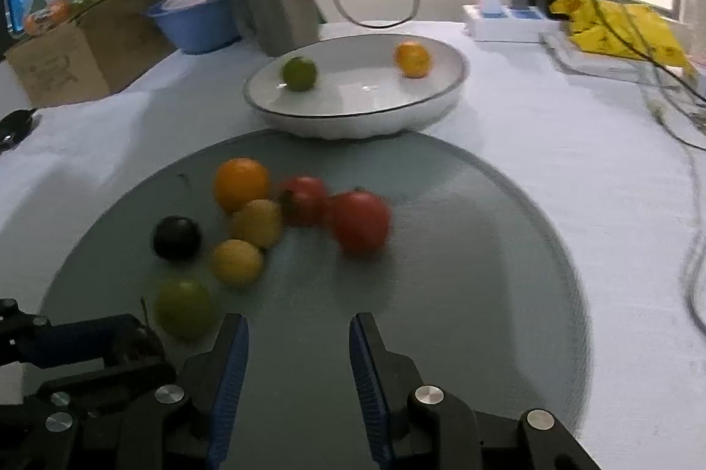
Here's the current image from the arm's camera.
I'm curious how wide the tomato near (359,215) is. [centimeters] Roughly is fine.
3 centimeters
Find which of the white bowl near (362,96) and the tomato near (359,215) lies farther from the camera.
The white bowl
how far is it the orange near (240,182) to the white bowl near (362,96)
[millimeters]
143 millimeters
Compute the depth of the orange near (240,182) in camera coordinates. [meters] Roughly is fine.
0.21 meters
